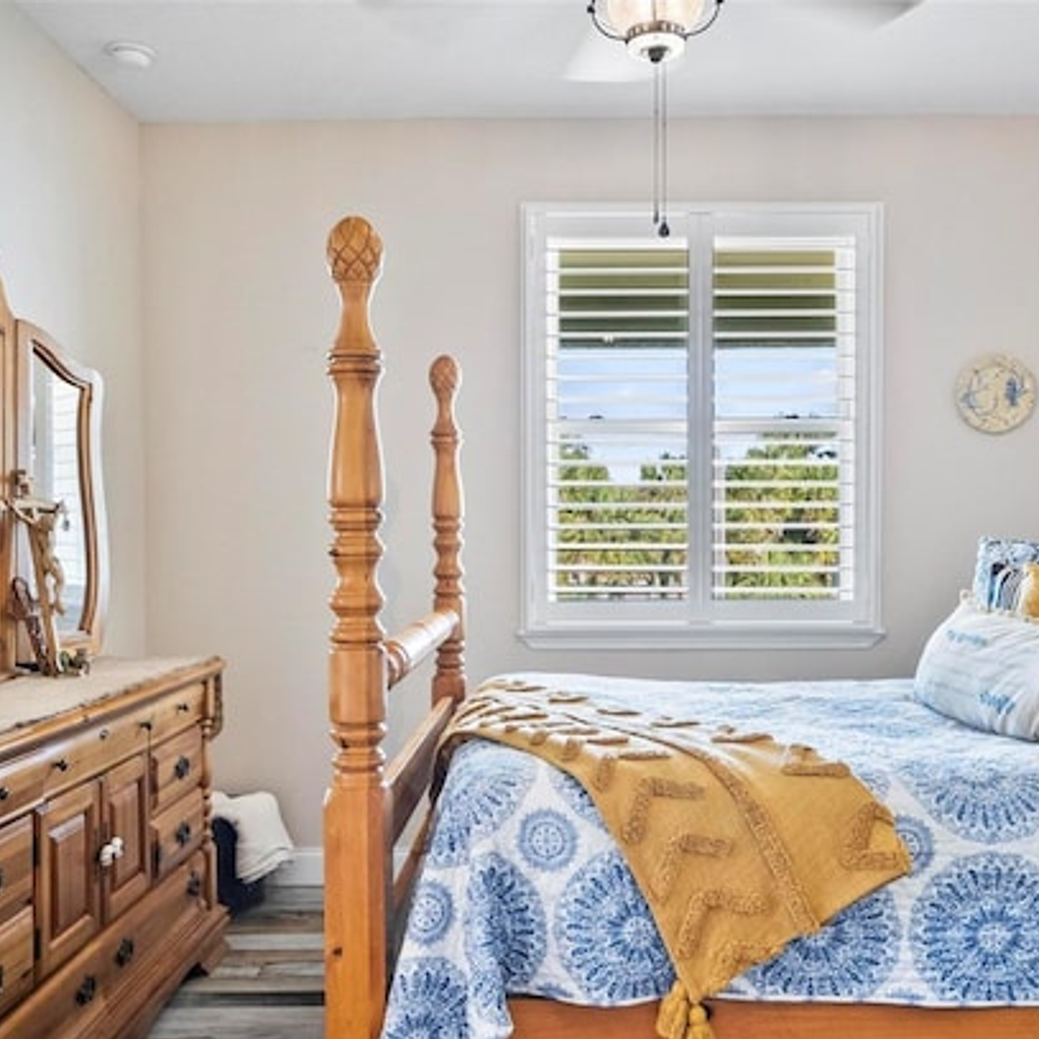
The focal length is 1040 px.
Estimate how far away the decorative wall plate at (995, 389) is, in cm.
362.7
